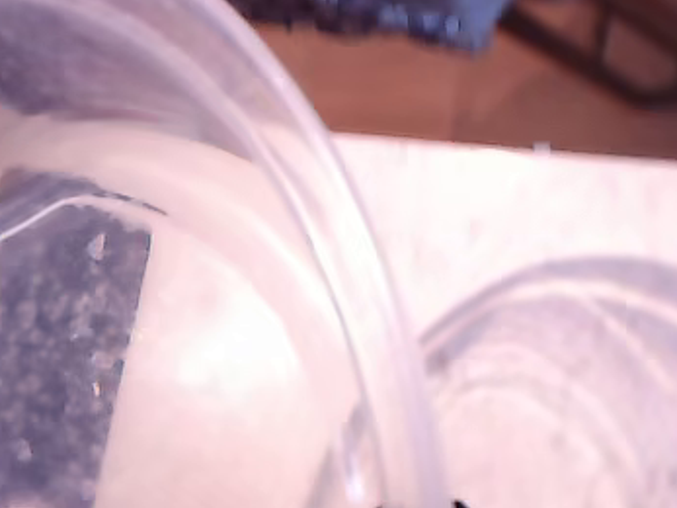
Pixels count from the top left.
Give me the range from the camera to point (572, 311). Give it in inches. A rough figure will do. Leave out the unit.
10

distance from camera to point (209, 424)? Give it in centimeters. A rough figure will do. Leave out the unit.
17

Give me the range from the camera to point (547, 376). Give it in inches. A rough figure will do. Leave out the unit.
10

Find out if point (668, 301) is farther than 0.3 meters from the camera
No

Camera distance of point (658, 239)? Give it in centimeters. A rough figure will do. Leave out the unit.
22

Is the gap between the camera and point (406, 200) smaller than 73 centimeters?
Yes

